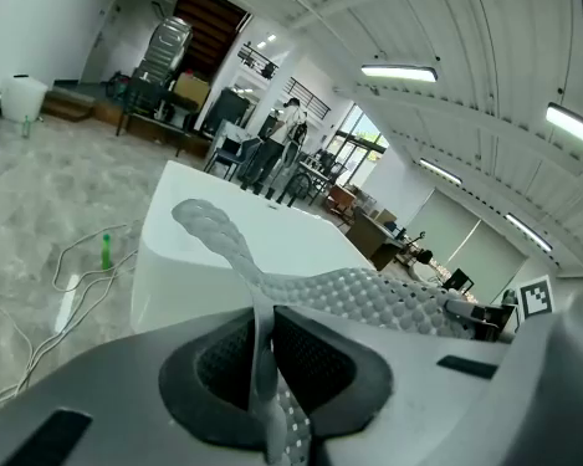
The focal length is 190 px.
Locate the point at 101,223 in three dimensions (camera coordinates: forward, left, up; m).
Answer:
(0.846, 1.205, 0.034)

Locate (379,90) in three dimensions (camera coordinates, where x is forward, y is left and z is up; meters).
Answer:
(2.806, -1.735, 2.610)

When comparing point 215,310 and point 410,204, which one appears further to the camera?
point 410,204

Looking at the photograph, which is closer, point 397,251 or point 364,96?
point 397,251

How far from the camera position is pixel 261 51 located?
3224 millimetres

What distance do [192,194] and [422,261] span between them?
6282mm

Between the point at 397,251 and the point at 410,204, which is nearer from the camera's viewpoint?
the point at 397,251

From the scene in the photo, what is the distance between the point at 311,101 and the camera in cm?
461.7

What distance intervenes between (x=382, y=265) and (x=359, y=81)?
137.37 inches

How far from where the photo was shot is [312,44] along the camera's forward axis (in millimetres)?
2354

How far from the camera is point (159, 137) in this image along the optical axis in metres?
2.270

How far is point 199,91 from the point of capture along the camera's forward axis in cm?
221.0

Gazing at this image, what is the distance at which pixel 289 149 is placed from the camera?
2.782 meters

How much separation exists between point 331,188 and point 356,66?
2978 millimetres

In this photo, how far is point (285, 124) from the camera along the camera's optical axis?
101.09 inches

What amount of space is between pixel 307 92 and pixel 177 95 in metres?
3.951

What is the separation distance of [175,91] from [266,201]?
101.29 inches

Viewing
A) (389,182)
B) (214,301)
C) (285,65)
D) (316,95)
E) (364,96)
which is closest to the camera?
(214,301)

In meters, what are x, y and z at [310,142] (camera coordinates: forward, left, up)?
(5.215, -0.602, 2.696)

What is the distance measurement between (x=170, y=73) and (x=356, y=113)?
15.739ft

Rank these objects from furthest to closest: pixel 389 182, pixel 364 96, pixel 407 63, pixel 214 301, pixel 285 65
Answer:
pixel 389 182 > pixel 364 96 > pixel 285 65 > pixel 407 63 > pixel 214 301

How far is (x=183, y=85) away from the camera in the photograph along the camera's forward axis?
2025 millimetres

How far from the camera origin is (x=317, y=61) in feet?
8.589
